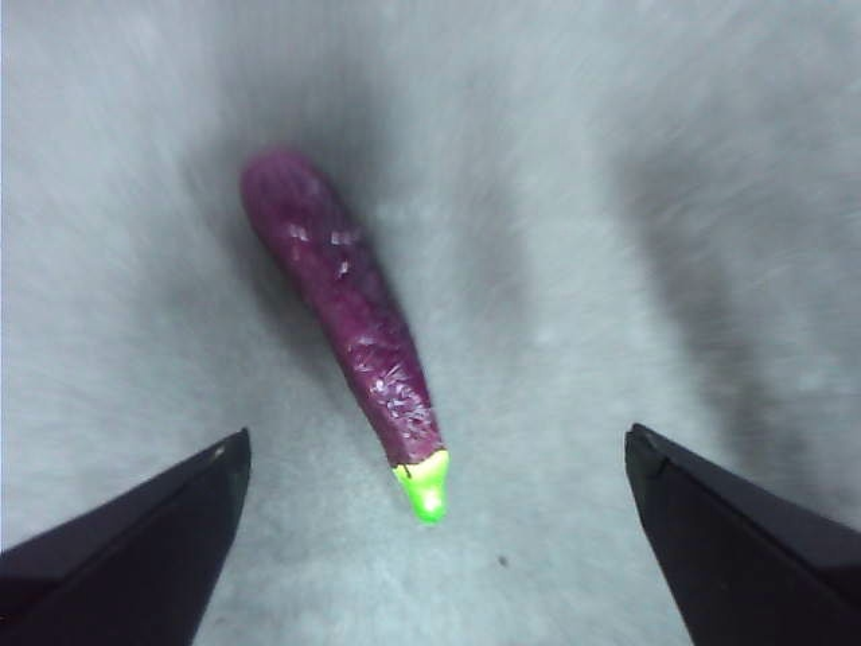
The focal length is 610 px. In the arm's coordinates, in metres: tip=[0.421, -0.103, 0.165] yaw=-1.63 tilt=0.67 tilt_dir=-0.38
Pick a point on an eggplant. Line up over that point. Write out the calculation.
Eggplant: at (347, 315)
Where the gripper would land: (362, 471)
Gap right in the picture ~ -0.013 m
Gap up in the picture ~ 0.060 m
Picture right, in the arm's axes = (cos(yaw), sin(yaw)) = (cos(-1.63), sin(-1.63)) = (-0.059, -0.998)
Picture up, in the arm's axes = (-sin(yaw), cos(yaw)) = (0.998, -0.059)
Move = gap right * picture right + gap up * picture up = -0.013 * (-0.059, -0.998) + 0.060 * (0.998, -0.059) = (0.061, 0.009) m
Goal = tip + move = (0.421, -0.103) + (0.061, 0.009) = (0.482, -0.094) m
Distance to move = sqrt(0.061**2 + 0.009**2) = 0.062 m
Lined up to begin with (within 0.02 m)? 0.062 >= 0.02, so no
